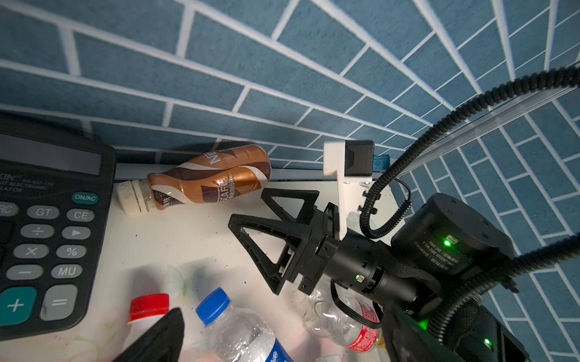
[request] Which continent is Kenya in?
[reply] Kenya is in Africa.
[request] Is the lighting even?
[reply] No, the white surface is fairly bright in the middle while the edges of the picture are darker.
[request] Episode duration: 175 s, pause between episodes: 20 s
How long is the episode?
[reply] 175 s
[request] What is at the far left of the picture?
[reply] A calculator.
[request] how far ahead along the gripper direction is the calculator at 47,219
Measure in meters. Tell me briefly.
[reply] 0.080 m forward.
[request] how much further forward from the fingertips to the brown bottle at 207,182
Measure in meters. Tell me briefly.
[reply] About 0.147 m.
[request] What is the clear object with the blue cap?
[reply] It is a clear plastic bottle.
